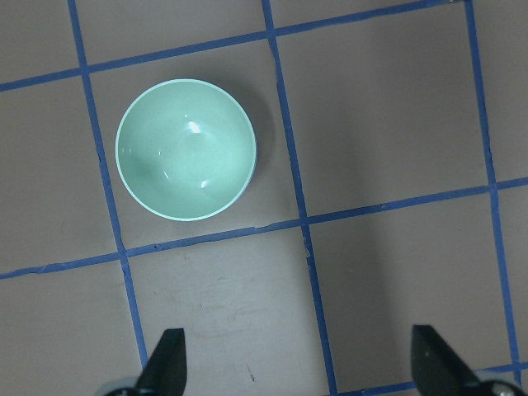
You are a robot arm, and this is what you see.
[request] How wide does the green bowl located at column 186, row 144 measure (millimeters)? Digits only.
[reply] 152
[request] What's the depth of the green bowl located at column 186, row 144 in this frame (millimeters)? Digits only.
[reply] 474
